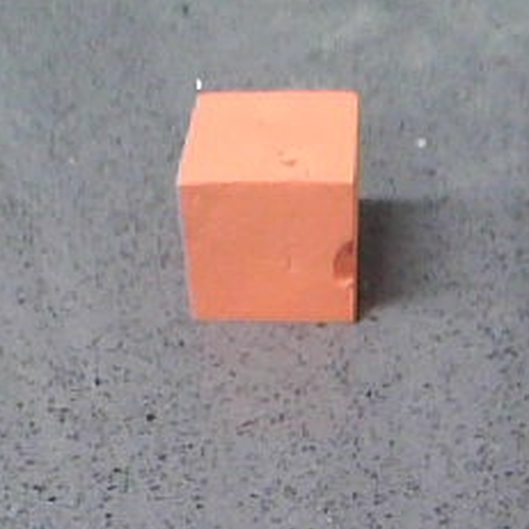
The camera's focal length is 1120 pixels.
The orange cube seen at (x=271, y=234) has a width of 6 centimeters.
Along the camera's viewing axis, the orange cube seen at (x=271, y=234) is 38 centimeters out.
